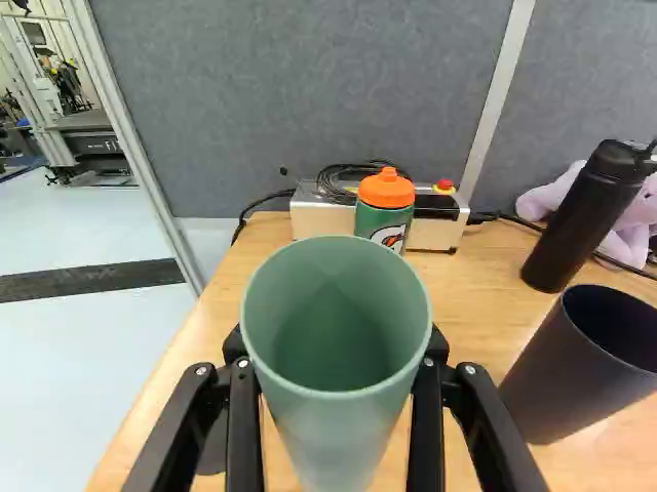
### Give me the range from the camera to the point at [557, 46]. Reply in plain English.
That's 0.475 m.

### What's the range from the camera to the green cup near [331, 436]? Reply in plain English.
It's 0.091 m away.

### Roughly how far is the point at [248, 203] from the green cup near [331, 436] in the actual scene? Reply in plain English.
About 0.699 m.

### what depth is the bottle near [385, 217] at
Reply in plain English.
I'd say 0.293 m.

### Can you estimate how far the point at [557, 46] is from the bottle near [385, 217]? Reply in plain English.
That's roughly 0.573 m.

